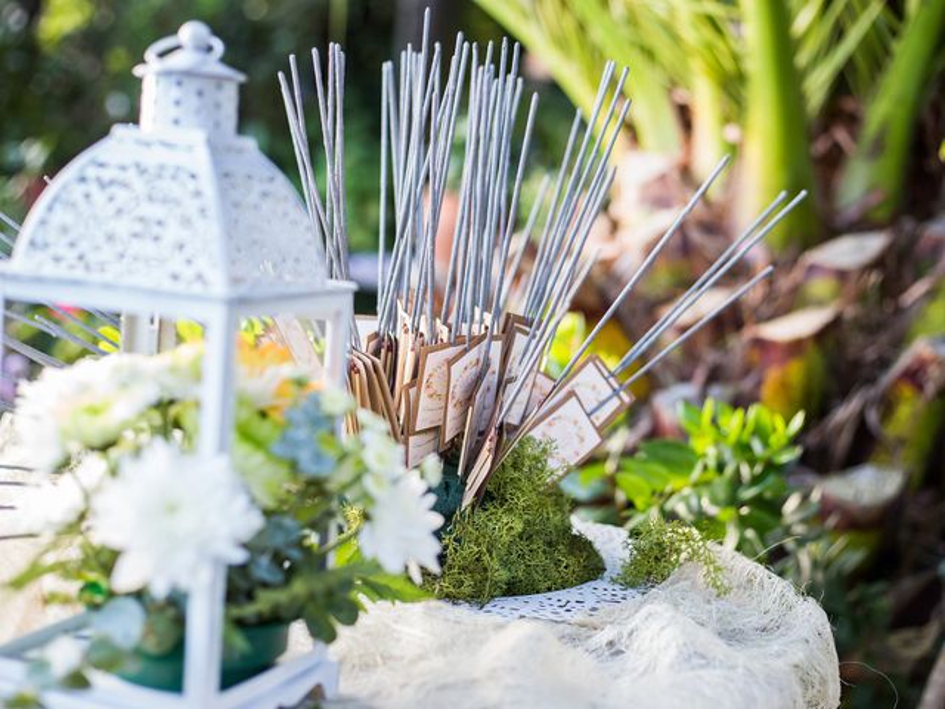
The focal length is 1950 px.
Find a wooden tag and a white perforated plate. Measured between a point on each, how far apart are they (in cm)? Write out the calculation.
Wooden tag: at (461, 389), depth ≈ 131.6 cm
White perforated plate: at (575, 594), depth ≈ 131.3 cm
Difference in the image plane ≈ 15.8 cm
Depth difference = 131.6 - 131.3 = 0.3 cm
Distance = √(difference in the image plane² + depth difference²) = √(15.8² + 0.3²) = 15.8 cm
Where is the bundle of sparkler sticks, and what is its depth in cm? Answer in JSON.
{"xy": [488, 279], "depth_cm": 137.6}
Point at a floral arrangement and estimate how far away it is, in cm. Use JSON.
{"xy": [213, 505], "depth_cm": 100.1}
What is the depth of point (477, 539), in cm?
129.9
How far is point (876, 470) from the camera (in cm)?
191.2
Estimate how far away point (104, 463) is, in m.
1.078
